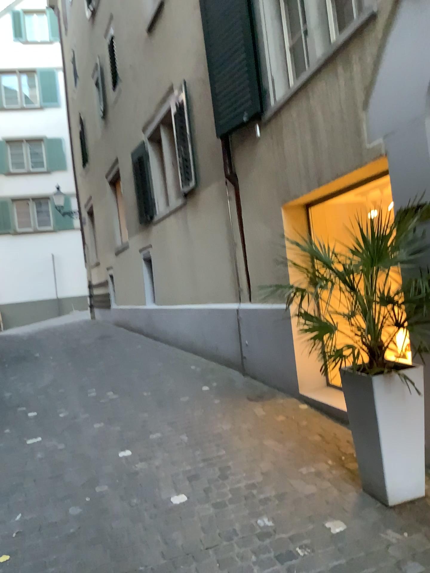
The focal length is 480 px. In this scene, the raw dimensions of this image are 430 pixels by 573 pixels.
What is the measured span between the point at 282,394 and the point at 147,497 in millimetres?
2116

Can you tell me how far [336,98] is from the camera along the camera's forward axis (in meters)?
3.38

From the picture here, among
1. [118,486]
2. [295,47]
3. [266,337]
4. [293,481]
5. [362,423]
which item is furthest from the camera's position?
[266,337]

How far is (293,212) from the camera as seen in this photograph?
4410mm

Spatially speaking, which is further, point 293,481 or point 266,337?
point 266,337

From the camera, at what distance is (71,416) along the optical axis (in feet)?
15.1

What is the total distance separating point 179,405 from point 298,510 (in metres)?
2.21

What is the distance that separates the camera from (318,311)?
2609 mm

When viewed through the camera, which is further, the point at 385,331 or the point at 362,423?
the point at 362,423

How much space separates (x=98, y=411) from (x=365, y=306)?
316 centimetres

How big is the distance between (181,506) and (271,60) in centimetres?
389

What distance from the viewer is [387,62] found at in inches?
110

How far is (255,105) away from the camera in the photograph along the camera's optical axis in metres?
4.56

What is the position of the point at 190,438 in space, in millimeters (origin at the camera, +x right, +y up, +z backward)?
(-184, -1232, -3703)

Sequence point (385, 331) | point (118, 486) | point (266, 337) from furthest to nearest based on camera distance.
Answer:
1. point (266, 337)
2. point (118, 486)
3. point (385, 331)

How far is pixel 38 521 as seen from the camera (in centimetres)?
270

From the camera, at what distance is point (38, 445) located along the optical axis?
3.94 m

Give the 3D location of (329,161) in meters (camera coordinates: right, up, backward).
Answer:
(0.87, 0.90, -3.60)

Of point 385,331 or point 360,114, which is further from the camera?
point 360,114

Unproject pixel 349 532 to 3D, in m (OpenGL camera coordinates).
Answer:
(0.65, -1.21, -2.29)

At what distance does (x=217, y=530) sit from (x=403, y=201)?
212 centimetres

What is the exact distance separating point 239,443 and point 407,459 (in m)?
1.32

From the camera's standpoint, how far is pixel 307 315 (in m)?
2.67
